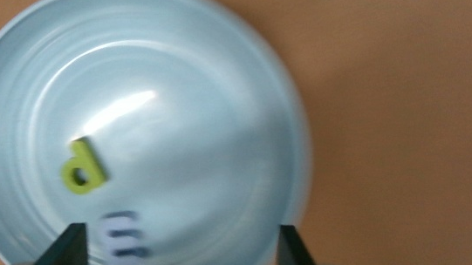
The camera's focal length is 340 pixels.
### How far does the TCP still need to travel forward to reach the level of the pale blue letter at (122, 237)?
5.3cm more.

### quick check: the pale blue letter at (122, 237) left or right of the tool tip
Going by the photo, left.

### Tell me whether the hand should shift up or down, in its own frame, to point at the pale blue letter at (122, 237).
You'd move down.

